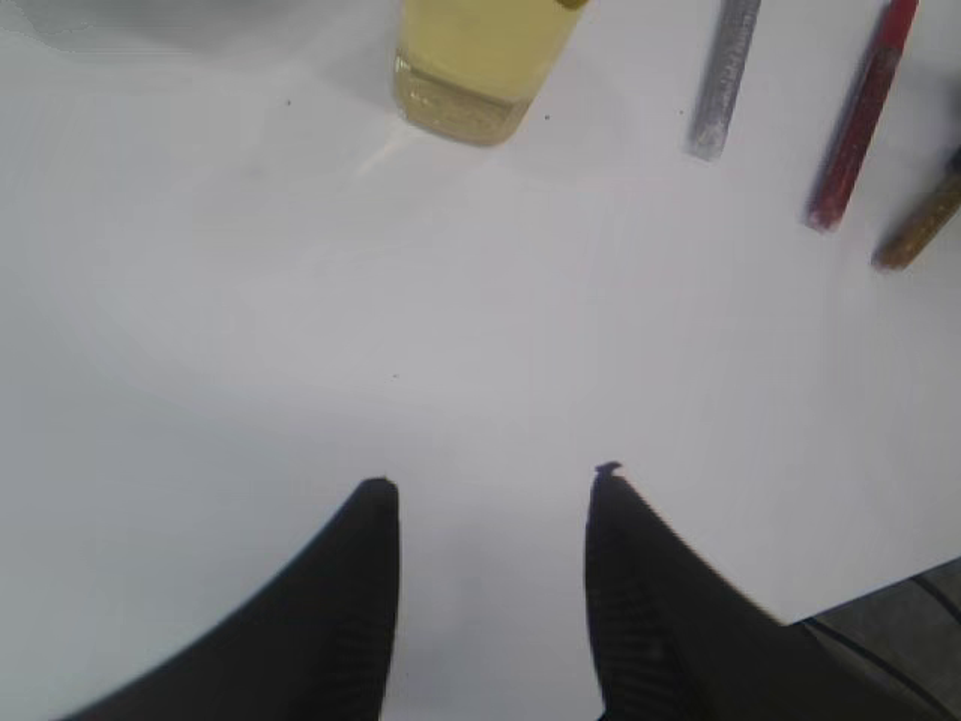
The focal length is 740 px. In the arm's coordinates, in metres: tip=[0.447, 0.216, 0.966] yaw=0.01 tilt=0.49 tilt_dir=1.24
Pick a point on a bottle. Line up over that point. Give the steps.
Bottle: at (475, 59)
Spot straight below the gripper: (407, 451)
Offset right in the picture: about 0.018 m
Offset up in the picture: about 0.146 m
Picture right, in the arm's axes = (cos(yaw), sin(yaw)) = (cos(0.01), sin(0.01)) = (1.000, 0.010)
Picture up, in the arm's axes = (-sin(yaw), cos(yaw)) = (-0.010, 1.000)
Move = offset right * picture right + offset up * picture up = 0.018 * (1.000, 0.010) + 0.146 * (-0.010, 1.000) = (0.017, 0.146) m
New position = tip + move = (0.447, 0.216) + (0.017, 0.146) = (0.464, 0.362) m
Distance to move = sqrt(0.017^2 + 0.146^2) = 0.147 m
Lined up to begin with (within 0.02 m)? 0.147 >= 0.02, so no
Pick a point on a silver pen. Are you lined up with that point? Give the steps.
Silver pen: at (706, 123)
Spot straight below the gripper: (407, 451)
Offset right in the picture: about 0.140 m
Offset up in the picture: about 0.154 m
Picture right, in the arm's axes = (cos(yaw), sin(yaw)) = (cos(0.01), sin(0.01)) = (1.000, 0.010)
Picture up, in the arm's axes = (-sin(yaw), cos(yaw)) = (-0.010, 1.000)
Move = offset right * picture right + offset up * picture up = 0.140 * (1.000, 0.010) + 0.154 * (-0.010, 1.000) = (0.138, 0.155) m
New position = tip + move = (0.447, 0.216) + (0.138, 0.155) = (0.585, 0.371) m
Distance to move = sqrt(0.138^2 + 0.155^2) = 0.208 m
Lined up (within 0.02 m)? 0.208 >= 0.02, so no
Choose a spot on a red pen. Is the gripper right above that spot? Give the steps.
Red pen: at (838, 181)
Spot straight below the gripper: (407, 451)
Offset right in the picture: about 0.203 m
Offset up in the picture: about 0.128 m
Picture right, in the arm's axes = (cos(yaw), sin(yaw)) = (cos(0.01), sin(0.01)) = (1.000, 0.010)
Picture up, in the arm's axes = (-sin(yaw), cos(yaw)) = (-0.010, 1.000)
Move = offset right * picture right + offset up * picture up = 0.203 * (1.000, 0.010) + 0.128 * (-0.010, 1.000) = (0.202, 0.130) m
New position = tip + move = (0.447, 0.216) + (0.202, 0.130) = (0.649, 0.346) m
Distance to move = sqrt(0.202^2 + 0.130^2) = 0.240 m
Lined up (within 0.02 m)? 0.240 >= 0.02, so no
